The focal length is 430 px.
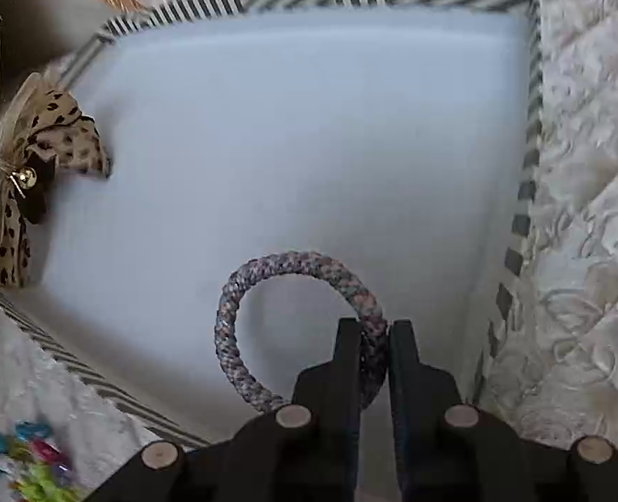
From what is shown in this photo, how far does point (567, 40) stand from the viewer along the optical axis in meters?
0.178

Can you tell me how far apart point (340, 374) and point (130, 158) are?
209mm

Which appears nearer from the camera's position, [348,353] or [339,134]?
[348,353]

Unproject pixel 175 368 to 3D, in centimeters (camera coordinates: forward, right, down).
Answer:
(16.9, -5.6, 4.9)

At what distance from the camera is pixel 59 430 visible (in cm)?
18.0

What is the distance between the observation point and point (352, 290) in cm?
12.2

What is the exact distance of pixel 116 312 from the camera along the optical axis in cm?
19.5

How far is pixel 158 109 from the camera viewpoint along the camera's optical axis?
0.258 m

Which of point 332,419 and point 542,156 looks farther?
point 542,156

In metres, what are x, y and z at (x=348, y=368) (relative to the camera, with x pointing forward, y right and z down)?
(0.095, 0.008, 0.027)

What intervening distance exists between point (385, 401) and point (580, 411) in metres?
0.066

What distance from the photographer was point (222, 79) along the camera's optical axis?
247 mm

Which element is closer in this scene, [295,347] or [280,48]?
[295,347]

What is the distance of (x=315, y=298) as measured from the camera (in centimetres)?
16.0

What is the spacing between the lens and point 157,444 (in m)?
0.073

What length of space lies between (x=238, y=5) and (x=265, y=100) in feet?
0.244

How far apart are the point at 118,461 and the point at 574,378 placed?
0.186 metres

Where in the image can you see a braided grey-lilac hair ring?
(247,304)
